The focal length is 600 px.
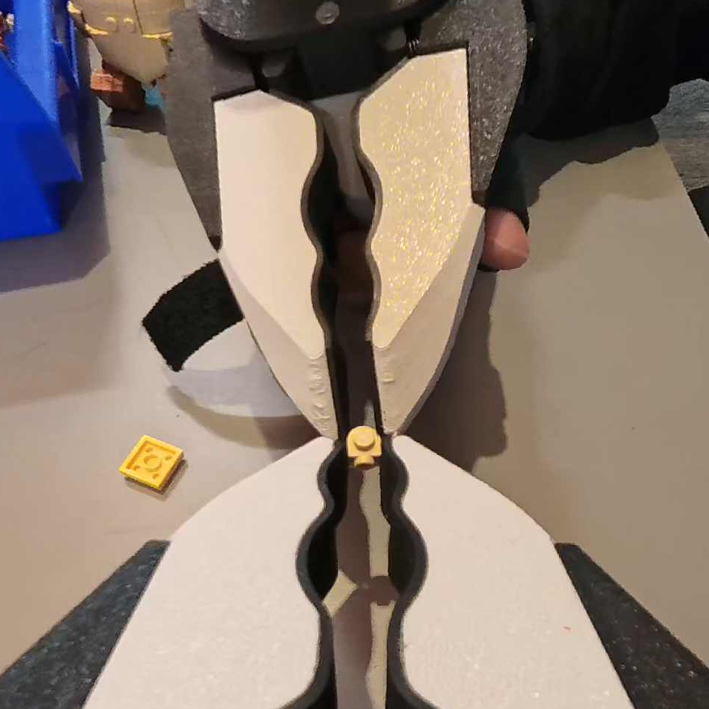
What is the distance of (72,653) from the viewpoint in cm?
6.9

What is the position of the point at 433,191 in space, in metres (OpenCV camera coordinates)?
(0.018, -0.035, 0.151)

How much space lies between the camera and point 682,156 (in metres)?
1.75

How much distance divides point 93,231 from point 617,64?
9.90 inches

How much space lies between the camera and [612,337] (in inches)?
10.12

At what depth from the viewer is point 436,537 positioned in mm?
91

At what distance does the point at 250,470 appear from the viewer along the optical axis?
0.21m

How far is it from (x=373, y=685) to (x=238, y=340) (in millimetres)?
146

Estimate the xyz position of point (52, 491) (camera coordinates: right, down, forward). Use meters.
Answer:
(-0.106, 0.050, 0.205)

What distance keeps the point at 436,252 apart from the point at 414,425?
96 millimetres

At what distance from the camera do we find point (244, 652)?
69mm

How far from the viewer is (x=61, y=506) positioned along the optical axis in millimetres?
201

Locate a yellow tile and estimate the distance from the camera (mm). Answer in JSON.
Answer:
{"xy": [151, 462], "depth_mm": 210}

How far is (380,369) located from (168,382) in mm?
126

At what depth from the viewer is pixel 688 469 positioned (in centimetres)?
21.5
